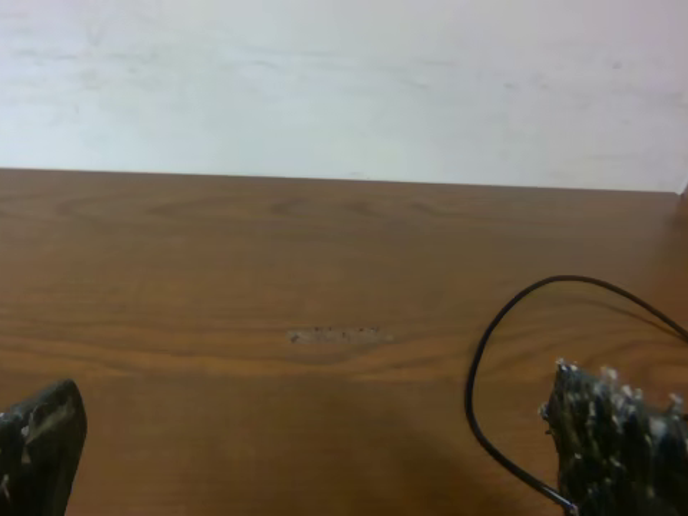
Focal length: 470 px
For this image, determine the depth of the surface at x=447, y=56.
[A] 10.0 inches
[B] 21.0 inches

B

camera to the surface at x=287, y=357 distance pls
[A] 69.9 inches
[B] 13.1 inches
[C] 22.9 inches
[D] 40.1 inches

B

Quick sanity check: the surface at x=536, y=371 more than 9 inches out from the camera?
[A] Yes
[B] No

A

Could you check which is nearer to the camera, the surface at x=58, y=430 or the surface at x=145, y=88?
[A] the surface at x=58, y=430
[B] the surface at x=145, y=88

A

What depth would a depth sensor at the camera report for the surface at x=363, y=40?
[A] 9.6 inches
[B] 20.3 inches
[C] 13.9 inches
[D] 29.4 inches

B

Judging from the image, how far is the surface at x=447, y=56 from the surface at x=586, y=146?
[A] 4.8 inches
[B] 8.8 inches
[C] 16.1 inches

B

